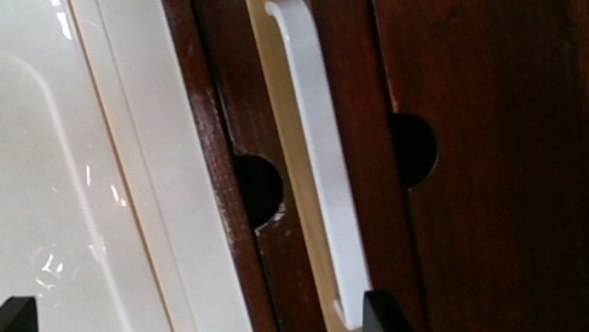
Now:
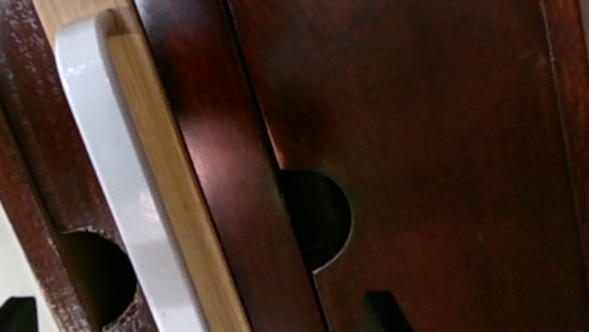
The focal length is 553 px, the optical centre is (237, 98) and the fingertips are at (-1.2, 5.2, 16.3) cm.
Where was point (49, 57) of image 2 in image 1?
[246, 27]
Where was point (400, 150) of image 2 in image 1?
[473, 103]
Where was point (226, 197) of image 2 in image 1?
[353, 133]
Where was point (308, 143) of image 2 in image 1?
[414, 95]
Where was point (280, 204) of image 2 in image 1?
[389, 140]
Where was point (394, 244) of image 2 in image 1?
[464, 171]
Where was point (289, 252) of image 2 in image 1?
[391, 176]
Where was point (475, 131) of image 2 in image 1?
[522, 94]
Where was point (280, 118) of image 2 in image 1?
[398, 77]
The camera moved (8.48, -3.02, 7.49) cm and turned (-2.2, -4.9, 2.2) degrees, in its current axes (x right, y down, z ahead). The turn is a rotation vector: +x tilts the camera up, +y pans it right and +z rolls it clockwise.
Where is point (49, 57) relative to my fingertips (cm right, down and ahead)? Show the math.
In image 1: (246, 27)
Lens distortion: small
Without the rotation = (246, 27) rotated by (2.2, 4.9, -2.2) degrees = (290, 4)
Shift in x = 290 − 49 = 241 px
Pixels from centre = 290 − 237 = 53 px
Depth = (focal length × move right − pixels from centre × move ahead) / shift = (553 × 8.48 − 53 × 7.49) / 241 = (4689.44 − 396.97) / 241 = 4292.47 / 241 = 17.8 cm
Right of the camera = (x − centre x) × depth / focal length = (49 − 237) × 17.8 / 553 = -6.1 cm
Down from the camera = (y − centre y) × depth / focal length = (57 − 98) × 17.8 / 553 = -1.3 cm
From the fingertips = (right, down, depth) − fingertips = (-6.1, -1.3, 17.8) − (-1.2, 5.2, 16.3) = (-4.9, -6.5, 1.5) cm
Is that point where the fingertips would close? no
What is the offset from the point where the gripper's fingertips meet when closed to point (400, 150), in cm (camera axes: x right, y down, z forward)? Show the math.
In image 1: (473, 103)
Lens distortion: small
Without the rotation = (473, 103) rotated by (2.2, 4.9, -2.2) degrees = (531, 71)
Shift in x = 531 − 400 = 131 px
Pixels from centre = 531 − 237 = 294 px
Depth = (focal length × move right − pixels from centre × move ahead) / shift = (553 × 8.48 − 294 × 7.49) / 131 = (4689.44 − 2202.06) / 131 = 2487.38 / 131 = 19.0 cm
Right of the camera = (x − centre x) × depth / focal length = (400 − 237) × 19.0 / 553 = 5.6 cm
Down from the camera = (y − centre y) × depth / focal length = (150 − 98) × 19.0 / 553 = 1.8 cm
From the fingertips = (right, down, depth) − fingertips = (5.6, 1.8, 19.0) − (-1.2, 5.2, 16.3) = (6.8, -3.4, 2.7) cm
Is that point where the fingertips would close? no
